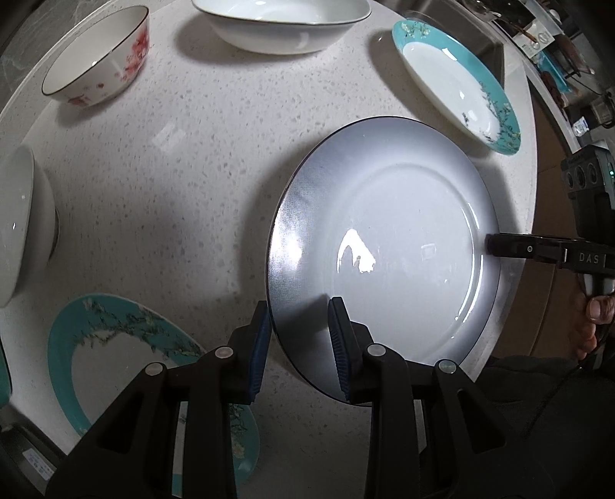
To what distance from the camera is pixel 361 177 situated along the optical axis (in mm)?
153

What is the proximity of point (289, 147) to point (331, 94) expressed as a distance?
70mm

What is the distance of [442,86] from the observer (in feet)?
0.653

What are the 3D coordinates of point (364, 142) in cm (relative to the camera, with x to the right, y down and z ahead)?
(4.4, -7.3, 15.0)

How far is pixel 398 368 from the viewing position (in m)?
0.064

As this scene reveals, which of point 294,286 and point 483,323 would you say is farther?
point 483,323

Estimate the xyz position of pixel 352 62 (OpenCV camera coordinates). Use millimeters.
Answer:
(52, -187, 182)

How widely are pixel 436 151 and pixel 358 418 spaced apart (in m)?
0.226

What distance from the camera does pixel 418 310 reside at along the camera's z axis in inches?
6.23

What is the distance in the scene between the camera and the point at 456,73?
0.217 m

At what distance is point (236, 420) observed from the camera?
0.412 ft

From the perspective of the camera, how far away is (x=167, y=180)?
142 millimetres

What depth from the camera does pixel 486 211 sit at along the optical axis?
17.3 cm

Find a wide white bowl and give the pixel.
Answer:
[284,23]

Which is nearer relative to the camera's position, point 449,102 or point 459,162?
point 459,162

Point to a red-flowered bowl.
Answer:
(100,61)

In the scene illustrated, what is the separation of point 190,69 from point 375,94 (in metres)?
0.173

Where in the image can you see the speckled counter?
[184, 161]

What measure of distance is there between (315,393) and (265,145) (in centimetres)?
18.1

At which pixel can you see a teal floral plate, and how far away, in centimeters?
(461, 80), 21.5 centimeters

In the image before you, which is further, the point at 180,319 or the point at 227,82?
the point at 227,82
